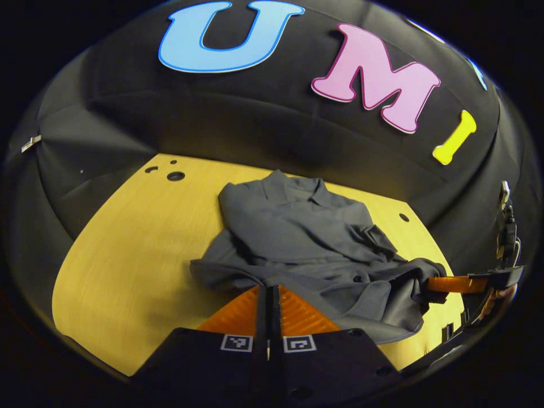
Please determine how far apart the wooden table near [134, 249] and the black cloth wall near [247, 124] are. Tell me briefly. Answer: Around 43.4cm, point to point.
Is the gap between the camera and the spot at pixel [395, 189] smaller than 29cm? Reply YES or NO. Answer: NO
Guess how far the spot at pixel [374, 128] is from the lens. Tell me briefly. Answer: Maybe 42.1cm.
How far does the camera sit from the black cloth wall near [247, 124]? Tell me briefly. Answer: I'd estimate 44.9cm.
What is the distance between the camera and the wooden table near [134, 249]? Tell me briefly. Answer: The wooden table near [134, 249] sits about 25.5cm away.
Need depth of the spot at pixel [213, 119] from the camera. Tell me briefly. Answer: Approximately 43.0cm.
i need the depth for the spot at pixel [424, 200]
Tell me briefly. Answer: Somewhere near 65.8cm.
